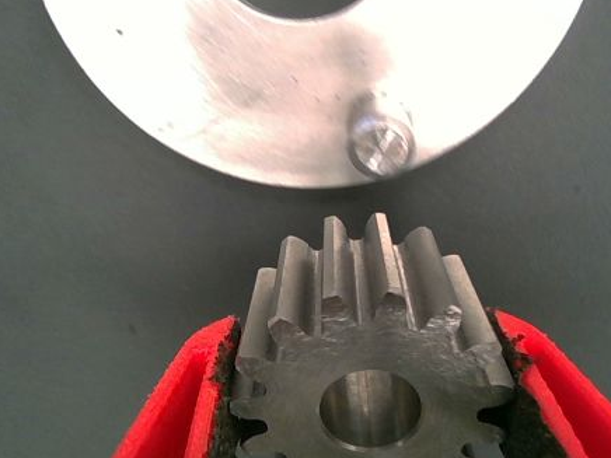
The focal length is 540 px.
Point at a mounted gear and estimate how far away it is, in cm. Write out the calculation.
Location: (372, 366)
Endpoints: (245, 331), (507, 399)
Size in the image = sqrt((507 - 245)**2 + (399 - 331)**2) = 271 px
Physical size ~ 3.9 cm
Depth = focal length * physical size / size in the image = 540 * 3.9 / 271 = 7.8 cm
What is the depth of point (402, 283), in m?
0.084
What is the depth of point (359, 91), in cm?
13.4
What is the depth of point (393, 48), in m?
0.130
